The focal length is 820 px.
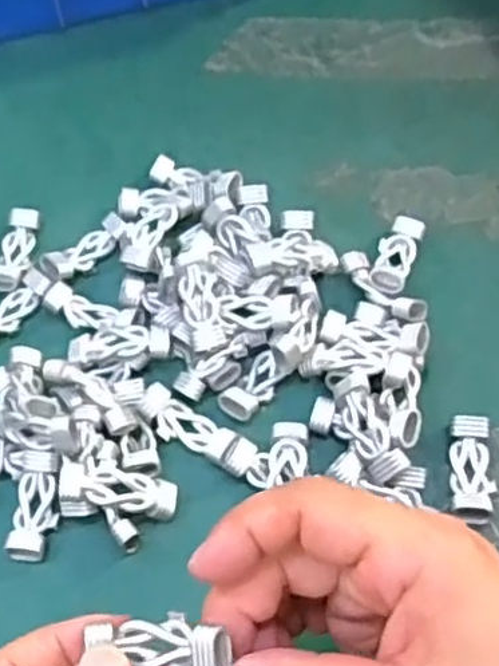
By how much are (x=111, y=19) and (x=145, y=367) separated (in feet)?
0.73

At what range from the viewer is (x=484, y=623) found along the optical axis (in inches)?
8.12

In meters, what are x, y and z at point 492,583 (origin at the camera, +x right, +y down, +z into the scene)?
(0.064, 0.066, 0.213)

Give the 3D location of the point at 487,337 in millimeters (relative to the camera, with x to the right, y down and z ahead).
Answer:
(102, 3, 362)

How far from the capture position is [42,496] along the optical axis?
12.60 inches

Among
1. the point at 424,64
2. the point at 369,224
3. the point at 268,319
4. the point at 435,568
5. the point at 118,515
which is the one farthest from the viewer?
the point at 424,64

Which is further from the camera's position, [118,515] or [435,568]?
[118,515]

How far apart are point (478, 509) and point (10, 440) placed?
186mm

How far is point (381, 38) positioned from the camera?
458 mm

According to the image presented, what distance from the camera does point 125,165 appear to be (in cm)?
42.0

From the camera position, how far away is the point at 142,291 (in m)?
0.37

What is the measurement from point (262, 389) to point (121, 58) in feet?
0.73

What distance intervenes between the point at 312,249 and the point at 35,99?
184 mm

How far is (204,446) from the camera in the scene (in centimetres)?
33.0

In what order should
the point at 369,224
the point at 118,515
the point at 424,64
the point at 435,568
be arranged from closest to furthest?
the point at 435,568
the point at 118,515
the point at 369,224
the point at 424,64

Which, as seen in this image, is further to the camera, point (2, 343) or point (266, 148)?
point (266, 148)

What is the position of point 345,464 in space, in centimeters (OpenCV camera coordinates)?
(3.7, 5.1, 31.6)

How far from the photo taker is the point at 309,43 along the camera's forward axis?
1.497 feet

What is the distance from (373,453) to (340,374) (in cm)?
3.9

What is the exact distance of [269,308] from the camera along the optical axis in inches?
13.72

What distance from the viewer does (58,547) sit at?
0.31 meters

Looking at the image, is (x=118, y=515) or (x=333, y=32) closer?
(x=118, y=515)

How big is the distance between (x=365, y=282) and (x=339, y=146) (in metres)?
0.09
